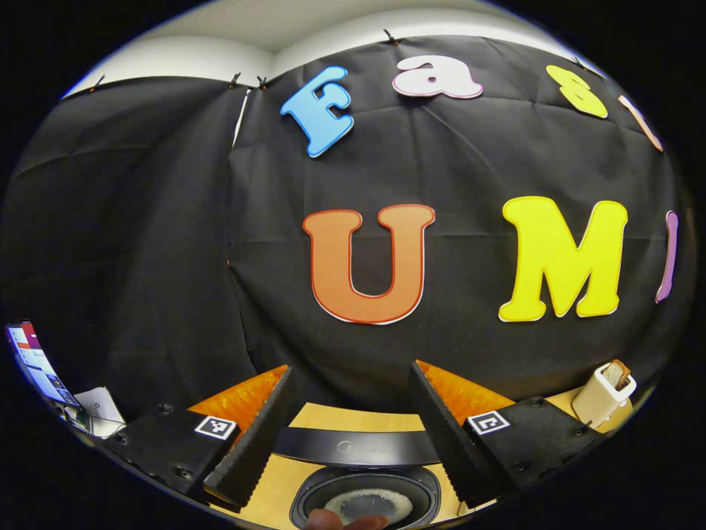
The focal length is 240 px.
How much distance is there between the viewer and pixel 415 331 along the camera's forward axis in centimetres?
45.8

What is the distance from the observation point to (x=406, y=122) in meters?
0.423

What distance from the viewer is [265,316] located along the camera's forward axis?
600 millimetres

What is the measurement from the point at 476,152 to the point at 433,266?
0.918 ft

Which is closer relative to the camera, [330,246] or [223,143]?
[330,246]

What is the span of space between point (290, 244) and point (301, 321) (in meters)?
0.215

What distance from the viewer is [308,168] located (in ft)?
1.799

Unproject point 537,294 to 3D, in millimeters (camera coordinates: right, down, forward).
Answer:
(358, 63, 344)

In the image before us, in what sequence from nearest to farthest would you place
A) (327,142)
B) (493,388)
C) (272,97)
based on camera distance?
1. (493,388)
2. (327,142)
3. (272,97)

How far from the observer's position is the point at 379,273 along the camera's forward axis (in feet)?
1.590

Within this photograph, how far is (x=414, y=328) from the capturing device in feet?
1.503

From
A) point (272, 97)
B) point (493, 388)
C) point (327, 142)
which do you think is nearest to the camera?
point (493, 388)

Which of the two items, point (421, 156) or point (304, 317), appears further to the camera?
point (304, 317)

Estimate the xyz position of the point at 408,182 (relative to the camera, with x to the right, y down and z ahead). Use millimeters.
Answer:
(115, -193, 448)

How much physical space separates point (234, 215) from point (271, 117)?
1.272 ft

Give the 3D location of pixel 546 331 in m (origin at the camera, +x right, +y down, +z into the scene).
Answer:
(0.404, 0.156, 0.342)

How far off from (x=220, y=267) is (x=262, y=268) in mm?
145

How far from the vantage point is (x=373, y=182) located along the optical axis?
48.1cm

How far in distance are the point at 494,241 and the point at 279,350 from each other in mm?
631

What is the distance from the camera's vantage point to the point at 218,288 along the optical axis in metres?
0.585

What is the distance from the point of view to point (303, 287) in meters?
0.545

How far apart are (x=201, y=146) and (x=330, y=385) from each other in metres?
0.899

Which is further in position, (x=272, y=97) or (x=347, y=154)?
(x=272, y=97)
